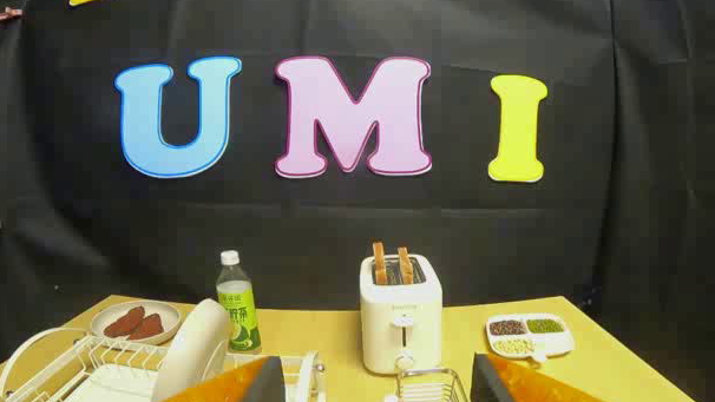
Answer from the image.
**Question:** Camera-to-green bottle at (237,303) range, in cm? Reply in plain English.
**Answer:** Close to 58.3 cm.

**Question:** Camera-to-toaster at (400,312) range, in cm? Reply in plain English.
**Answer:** Close to 51.8 cm.

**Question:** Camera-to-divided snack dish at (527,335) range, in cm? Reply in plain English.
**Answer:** Close to 60.8 cm.

